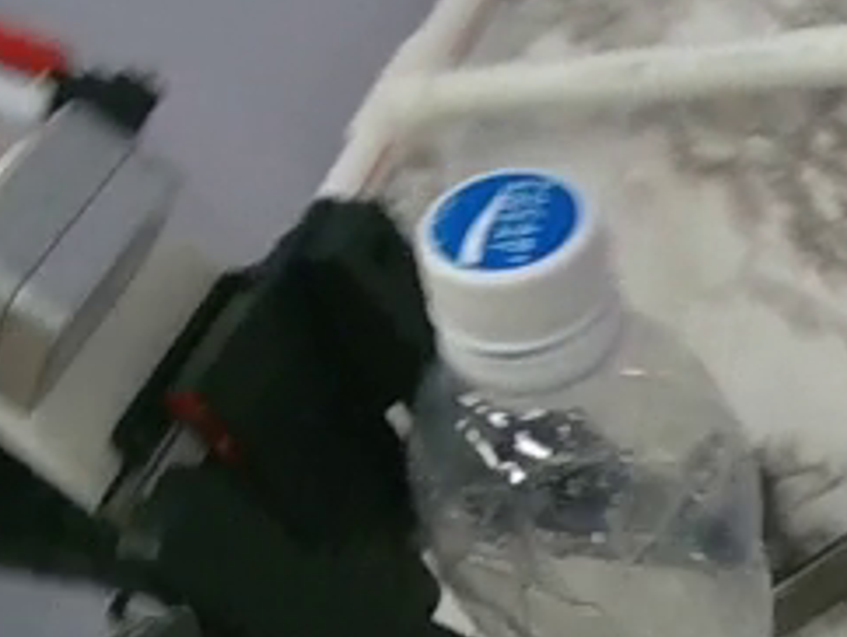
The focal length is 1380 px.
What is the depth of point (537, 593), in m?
0.258
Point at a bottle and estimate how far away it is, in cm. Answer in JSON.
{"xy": [586, 467], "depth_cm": 23.8}
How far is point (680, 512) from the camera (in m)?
0.253
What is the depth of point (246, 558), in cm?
25.7
